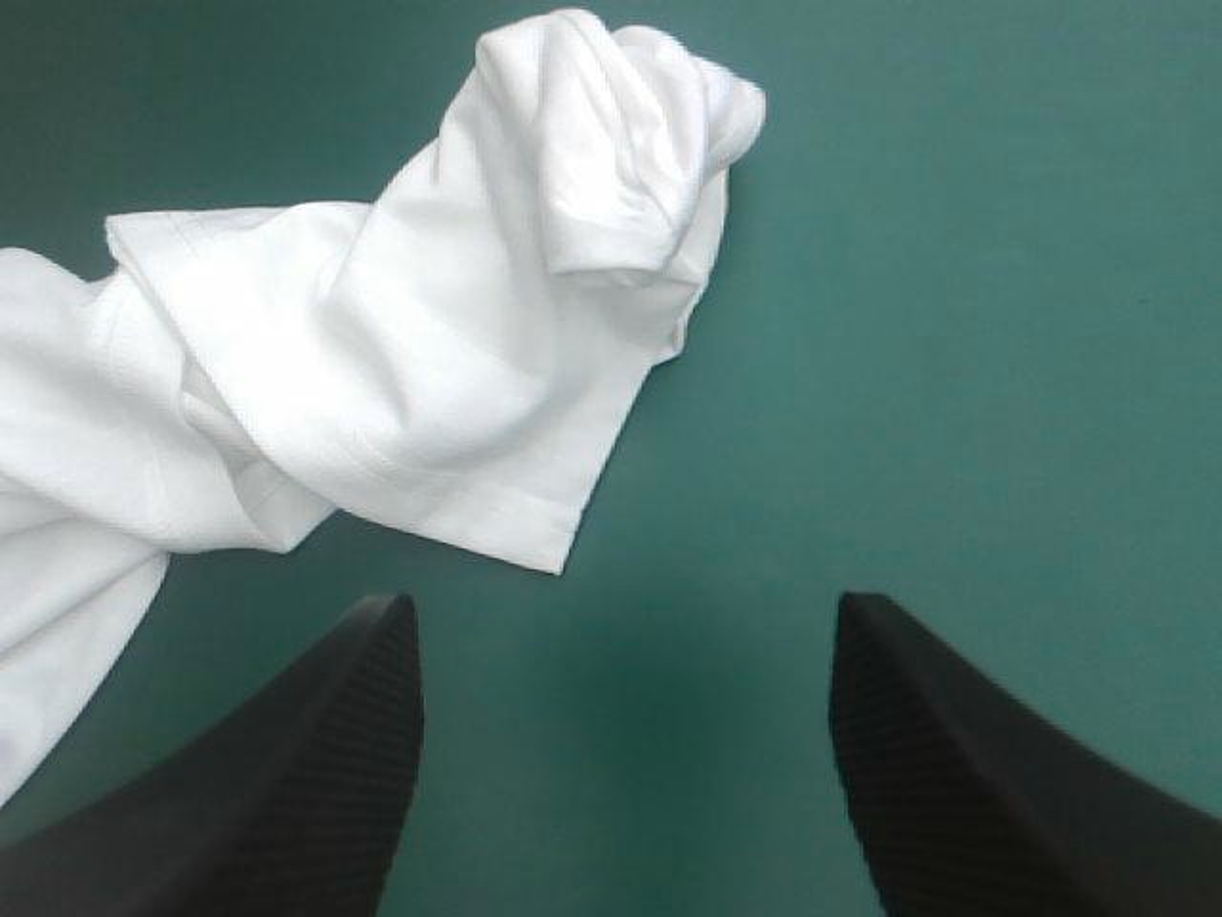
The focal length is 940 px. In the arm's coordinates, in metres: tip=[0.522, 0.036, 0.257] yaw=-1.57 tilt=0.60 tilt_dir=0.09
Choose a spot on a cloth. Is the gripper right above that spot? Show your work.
Cloth: at (422, 362)
Going straight down, the gripper lands at: (639, 652)
Offset right in the image: about -0.061 m
Offset up in the image: about 0.078 m
Image right, in the arm's axes = (cos(yaw), sin(yaw)) = (cos(-1.57), sin(-1.57)) = (0.001, -1.000)
Image up, in the arm's axes = (-sin(yaw), cos(yaw)) = (1.000, 0.001)
Move = offset right * image right + offset up * image up = -0.061 * (0.001, -1.000) + 0.078 * (1.000, 0.001) = (0.078, 0.061) m
Target = tip + move = (0.522, 0.036) + (0.078, 0.061) = (0.600, 0.097) m
Distance to move = sqrt(0.078^2 + 0.061^2) = 0.099 m
Lined up (within 0.02 m)? 0.099 >= 0.02, so no
